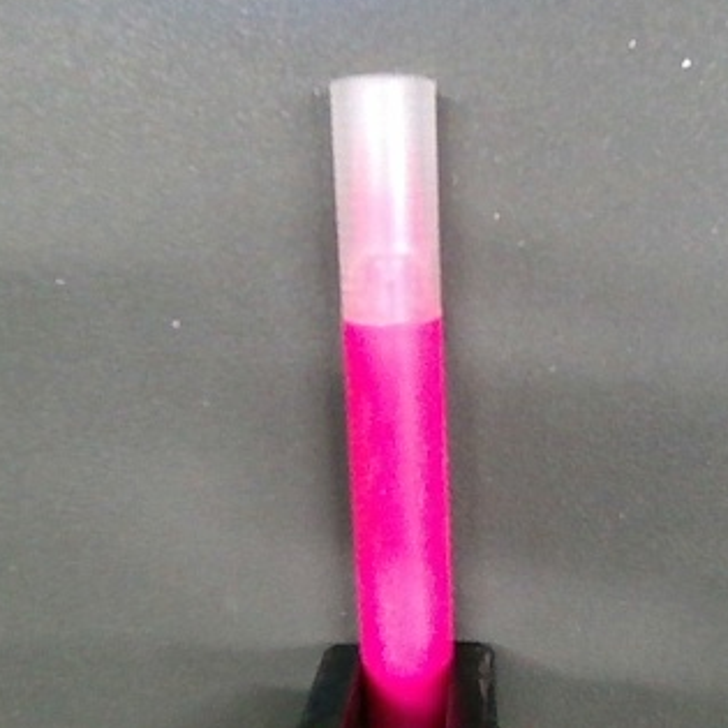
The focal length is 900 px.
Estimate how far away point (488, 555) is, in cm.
15.7
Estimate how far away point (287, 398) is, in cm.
15.1
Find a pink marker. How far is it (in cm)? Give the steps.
Location: (394, 532)
Edges: (350, 478), (449, 474)
Span in pixels = √((449 - 350)² + (478 - 474)²) = 99 px
True span ≈ 1.5 cm
Depth = focal length · true span / span in pixels = 900 · 1.5 / 99 = 13.6 cm
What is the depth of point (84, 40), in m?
0.137
